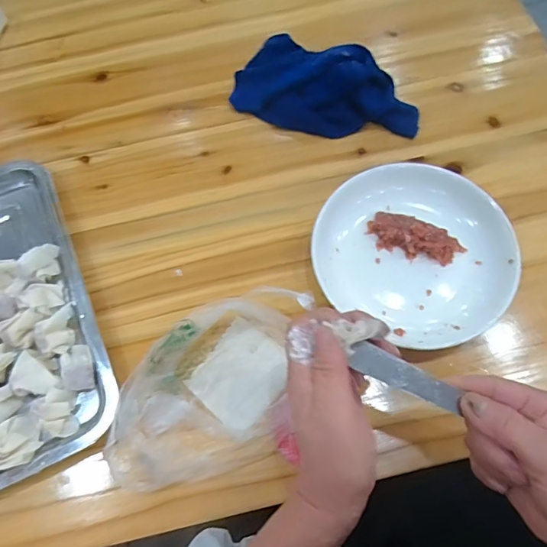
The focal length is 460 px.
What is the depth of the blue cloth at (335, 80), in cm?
48.9
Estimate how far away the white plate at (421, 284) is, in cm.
41.8
